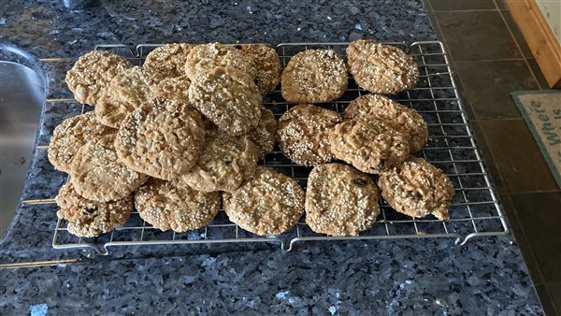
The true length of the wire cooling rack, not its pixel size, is 442 mm.
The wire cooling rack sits 637 mm from the camera.
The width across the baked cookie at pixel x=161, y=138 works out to 80 mm.
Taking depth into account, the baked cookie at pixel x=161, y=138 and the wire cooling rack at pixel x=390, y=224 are 222 mm apart.
